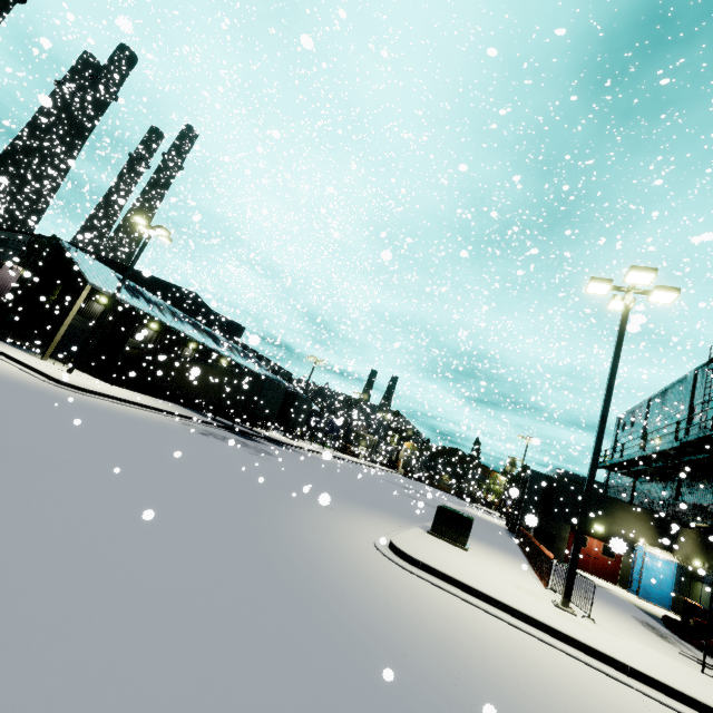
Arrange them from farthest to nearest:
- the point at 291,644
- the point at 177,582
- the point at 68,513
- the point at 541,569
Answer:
the point at 541,569, the point at 68,513, the point at 177,582, the point at 291,644

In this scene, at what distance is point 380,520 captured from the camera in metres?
13.7

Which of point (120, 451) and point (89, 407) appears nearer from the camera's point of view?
point (120, 451)

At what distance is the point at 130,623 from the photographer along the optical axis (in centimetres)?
334

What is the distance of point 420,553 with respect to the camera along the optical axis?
31.4 ft

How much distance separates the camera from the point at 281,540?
7172 millimetres

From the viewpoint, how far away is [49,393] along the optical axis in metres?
13.2

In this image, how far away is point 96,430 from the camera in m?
10.4

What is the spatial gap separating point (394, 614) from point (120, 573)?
412cm

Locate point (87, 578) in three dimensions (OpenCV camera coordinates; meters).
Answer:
(-2.81, 2.32, 3.72)

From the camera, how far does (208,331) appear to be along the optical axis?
37.8 metres

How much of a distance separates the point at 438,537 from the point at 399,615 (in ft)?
25.9

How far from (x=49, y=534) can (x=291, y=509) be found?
253 inches

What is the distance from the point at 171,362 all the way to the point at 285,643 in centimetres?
2909

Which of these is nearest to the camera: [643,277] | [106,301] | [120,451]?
[120,451]

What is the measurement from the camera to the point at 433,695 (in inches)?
159

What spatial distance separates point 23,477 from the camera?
5516mm

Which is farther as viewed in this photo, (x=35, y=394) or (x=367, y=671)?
(x=35, y=394)

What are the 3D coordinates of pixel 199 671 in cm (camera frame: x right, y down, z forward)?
(-136, 273, 310)

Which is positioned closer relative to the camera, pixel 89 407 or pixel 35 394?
pixel 35 394

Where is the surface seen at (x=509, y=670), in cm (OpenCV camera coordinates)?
(233, 477, 543)

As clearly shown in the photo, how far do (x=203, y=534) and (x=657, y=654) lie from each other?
36.4 feet

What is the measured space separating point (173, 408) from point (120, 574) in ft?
70.7
